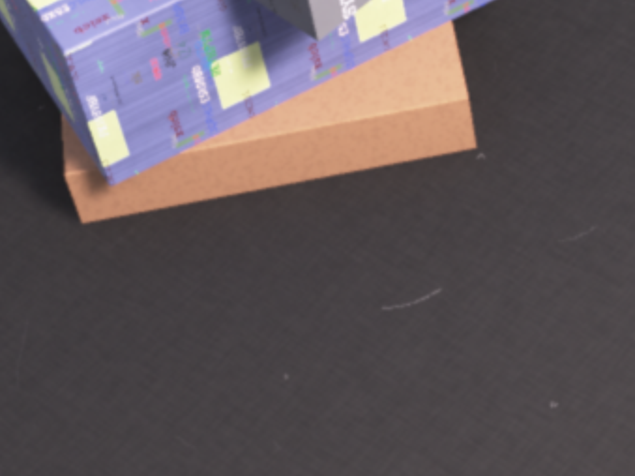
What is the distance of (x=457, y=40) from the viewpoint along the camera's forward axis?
3.457 ft

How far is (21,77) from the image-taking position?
3.556 ft

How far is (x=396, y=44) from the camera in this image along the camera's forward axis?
100.7 centimetres

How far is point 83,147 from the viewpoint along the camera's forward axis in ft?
3.283

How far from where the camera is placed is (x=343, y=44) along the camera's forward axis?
0.991 metres

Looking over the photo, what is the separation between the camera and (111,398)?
0.952m
